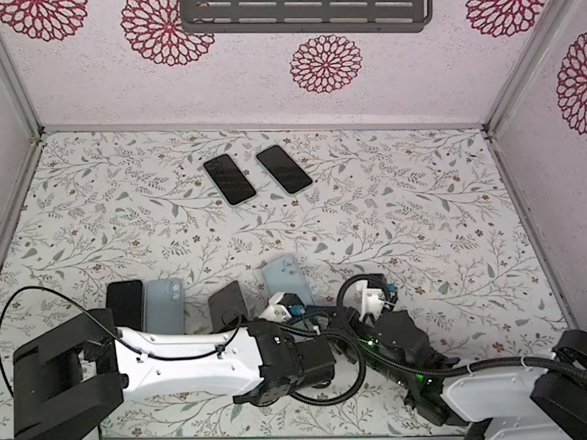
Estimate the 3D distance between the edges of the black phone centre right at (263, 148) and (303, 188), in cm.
14.3
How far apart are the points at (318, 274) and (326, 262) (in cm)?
3.2
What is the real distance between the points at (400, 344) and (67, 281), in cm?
64.3
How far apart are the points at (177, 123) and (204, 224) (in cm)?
33.3
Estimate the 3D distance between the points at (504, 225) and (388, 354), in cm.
55.0
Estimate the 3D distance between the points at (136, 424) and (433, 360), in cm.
48.7
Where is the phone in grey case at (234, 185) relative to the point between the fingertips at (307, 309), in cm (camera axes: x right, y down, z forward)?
-13.4, -21.5, 26.0
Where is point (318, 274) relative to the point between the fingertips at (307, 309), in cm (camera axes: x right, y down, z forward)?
4.0, -3.7, 12.1
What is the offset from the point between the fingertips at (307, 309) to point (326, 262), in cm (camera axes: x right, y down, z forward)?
5.8, -5.8, 13.7
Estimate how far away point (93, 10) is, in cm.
101.9
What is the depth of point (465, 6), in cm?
103.2
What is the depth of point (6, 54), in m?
1.08
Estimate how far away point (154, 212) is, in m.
1.08
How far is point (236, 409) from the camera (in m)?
0.82
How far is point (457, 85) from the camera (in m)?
1.20
